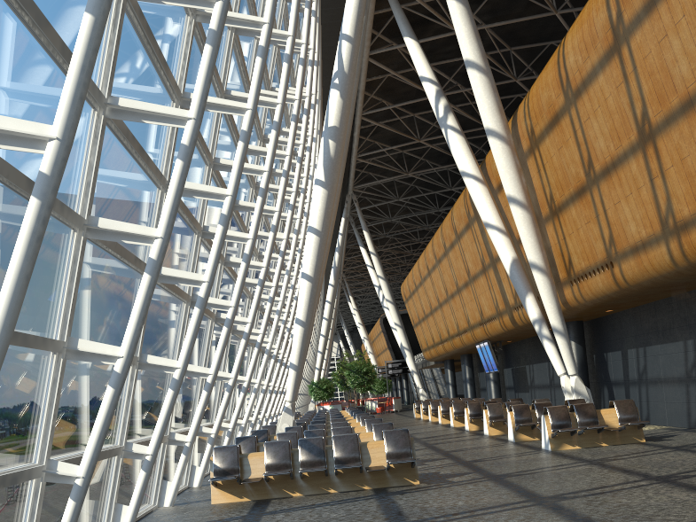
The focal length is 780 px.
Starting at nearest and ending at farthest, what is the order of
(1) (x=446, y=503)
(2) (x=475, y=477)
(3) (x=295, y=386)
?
(1) (x=446, y=503)
(2) (x=475, y=477)
(3) (x=295, y=386)

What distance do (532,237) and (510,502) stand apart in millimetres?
11259

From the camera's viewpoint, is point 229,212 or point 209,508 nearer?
point 229,212

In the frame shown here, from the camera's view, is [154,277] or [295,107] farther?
[295,107]

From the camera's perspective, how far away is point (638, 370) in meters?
20.1

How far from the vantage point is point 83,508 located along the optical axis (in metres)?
8.32

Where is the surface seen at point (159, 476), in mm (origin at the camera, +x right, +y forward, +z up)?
(-2991, 11997, -3387)

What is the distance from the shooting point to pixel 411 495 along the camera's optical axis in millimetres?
10575

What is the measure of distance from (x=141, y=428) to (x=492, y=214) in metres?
14.2

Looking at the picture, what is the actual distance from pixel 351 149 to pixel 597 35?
2990 centimetres

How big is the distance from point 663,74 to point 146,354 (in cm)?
884

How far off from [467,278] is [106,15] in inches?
1028

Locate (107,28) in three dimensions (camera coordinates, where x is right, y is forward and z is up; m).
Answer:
(-2.17, 7.40, 2.07)

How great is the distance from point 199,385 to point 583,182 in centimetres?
894

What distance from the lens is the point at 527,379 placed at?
3113 cm

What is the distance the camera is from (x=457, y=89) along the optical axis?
44.5 metres

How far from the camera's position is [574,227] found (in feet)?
58.8

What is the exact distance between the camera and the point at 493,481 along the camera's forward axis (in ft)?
37.1

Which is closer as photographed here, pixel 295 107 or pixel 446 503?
pixel 446 503

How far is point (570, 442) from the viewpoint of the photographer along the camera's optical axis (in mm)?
15218

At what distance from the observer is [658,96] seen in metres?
12.9

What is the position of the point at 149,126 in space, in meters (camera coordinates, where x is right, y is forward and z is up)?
(-2.25, 9.16, 1.51)

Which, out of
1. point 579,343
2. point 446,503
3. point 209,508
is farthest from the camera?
point 579,343
